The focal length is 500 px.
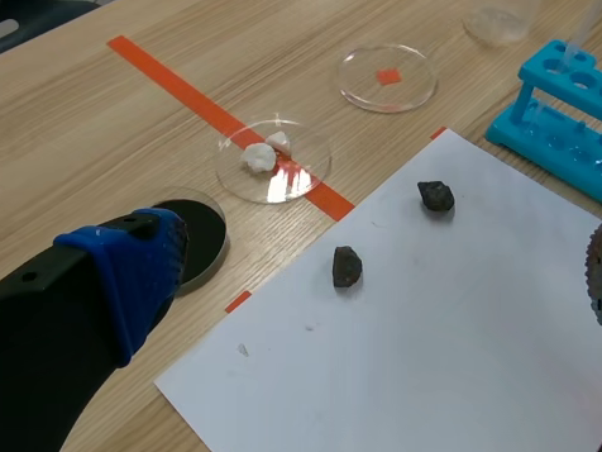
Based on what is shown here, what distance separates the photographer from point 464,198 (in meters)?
0.373

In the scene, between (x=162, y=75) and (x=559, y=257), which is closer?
(x=559, y=257)

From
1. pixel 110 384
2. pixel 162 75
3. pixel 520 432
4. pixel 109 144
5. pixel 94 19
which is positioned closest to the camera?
pixel 520 432

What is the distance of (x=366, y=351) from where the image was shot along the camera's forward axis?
0.307 metres

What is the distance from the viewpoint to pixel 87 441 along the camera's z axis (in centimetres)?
28.6

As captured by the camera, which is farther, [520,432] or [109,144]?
[109,144]

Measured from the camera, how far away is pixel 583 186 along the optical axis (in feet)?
1.184

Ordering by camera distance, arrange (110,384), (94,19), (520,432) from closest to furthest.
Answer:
1. (520,432)
2. (110,384)
3. (94,19)

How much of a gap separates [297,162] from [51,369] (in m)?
0.333

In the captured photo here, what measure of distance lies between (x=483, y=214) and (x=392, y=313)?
109 mm

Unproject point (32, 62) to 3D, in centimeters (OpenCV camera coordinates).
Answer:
(-26.0, -15.9, 49.6)

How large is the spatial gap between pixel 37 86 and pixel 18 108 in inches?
1.19

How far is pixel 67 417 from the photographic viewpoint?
0.084 metres

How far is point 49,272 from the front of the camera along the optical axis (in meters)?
0.082

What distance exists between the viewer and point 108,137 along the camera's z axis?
43.1cm

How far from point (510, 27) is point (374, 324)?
335mm

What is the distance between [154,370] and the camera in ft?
1.011

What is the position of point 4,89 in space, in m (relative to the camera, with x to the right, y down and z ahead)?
(-0.273, -0.126, 0.474)

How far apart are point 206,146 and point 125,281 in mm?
334

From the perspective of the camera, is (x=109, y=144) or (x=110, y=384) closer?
(x=110, y=384)

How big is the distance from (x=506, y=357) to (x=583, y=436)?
5.8 cm

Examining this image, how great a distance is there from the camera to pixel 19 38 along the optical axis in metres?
0.999

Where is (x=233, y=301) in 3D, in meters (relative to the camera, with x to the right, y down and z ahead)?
(-0.044, 0.050, 0.332)
